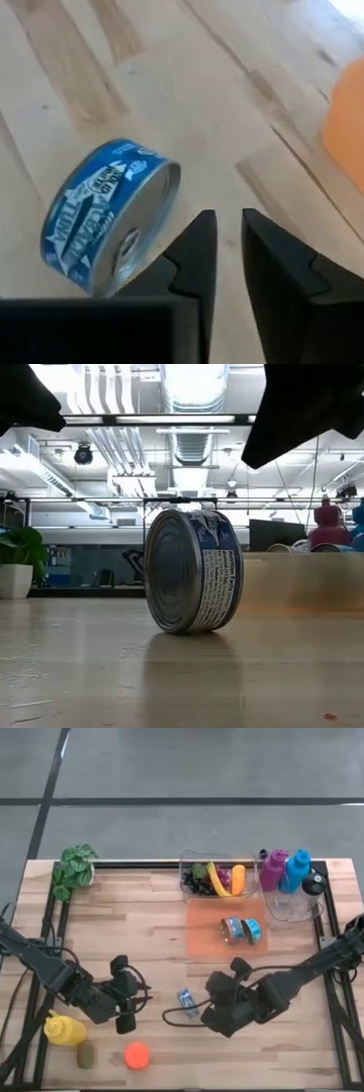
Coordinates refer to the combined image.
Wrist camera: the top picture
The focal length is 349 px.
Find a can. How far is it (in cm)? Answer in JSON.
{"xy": [110, 231], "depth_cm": 15.4}
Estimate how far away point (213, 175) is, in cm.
25.5
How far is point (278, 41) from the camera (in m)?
0.308
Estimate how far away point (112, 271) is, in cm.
18.8
